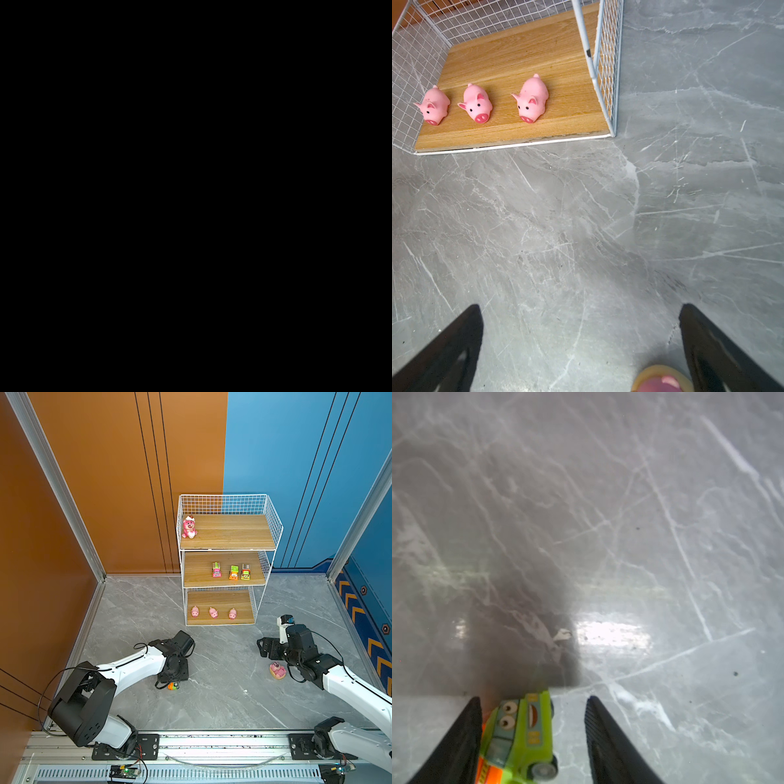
distance from the surface at (574, 618) to the grey tabletop seen at (670, 562) is roughly 46 millimeters
Weighing the green toy car seen at (521, 734) against the surface at (584, 661) for camera distance, the nearer is the green toy car seen at (521, 734).
The real-world distance between the green toy car seen at (521, 734) and the surface at (520, 749) is approximately 5 millimeters.
Between the surface at (777, 731) and the surface at (431, 670), the greater distance from the camera belongs to the surface at (777, 731).
Comparing the surface at (520, 749) and the grey tabletop seen at (670, 562), the more distant object is the grey tabletop seen at (670, 562).
From where the picture was taken, the surface at (730, 491) is about 100 millimeters away.
By my estimate, the surface at (574, 618) is 98 millimeters from the camera.
